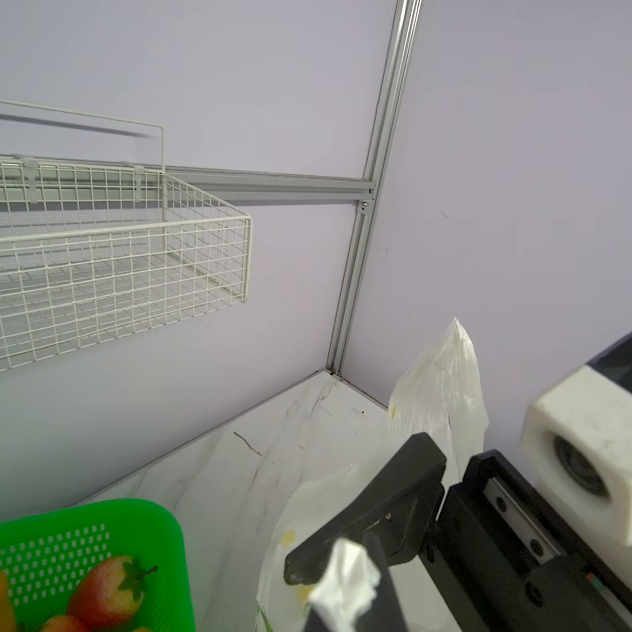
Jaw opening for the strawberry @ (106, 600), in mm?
Just about 60 millimetres.
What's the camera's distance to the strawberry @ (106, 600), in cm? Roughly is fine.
Estimated at 37 centimetres.
